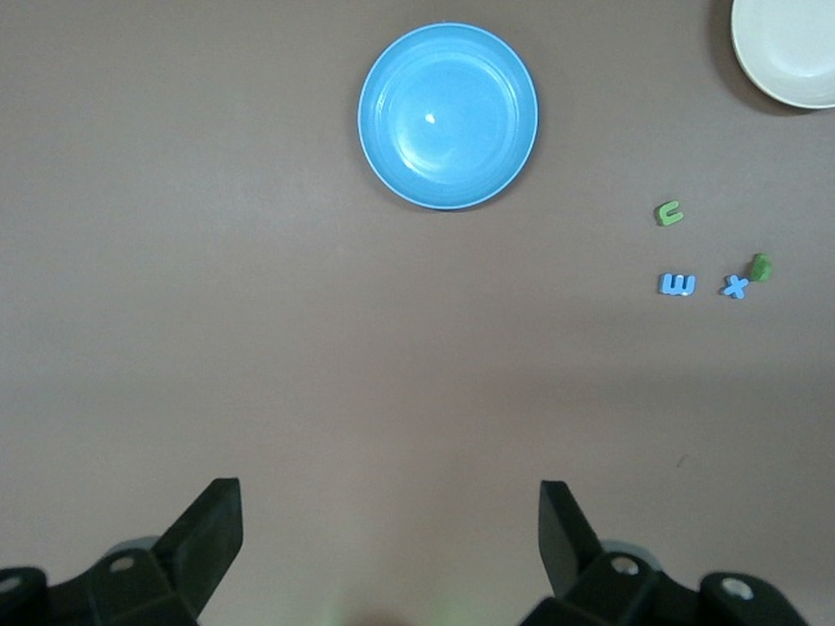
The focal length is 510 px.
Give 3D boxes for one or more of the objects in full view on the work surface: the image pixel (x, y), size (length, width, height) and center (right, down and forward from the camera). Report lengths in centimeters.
blue plate: [448, 112], [19.5, 19.5, 2.0], [3.4, -22.0, 57.6] cm

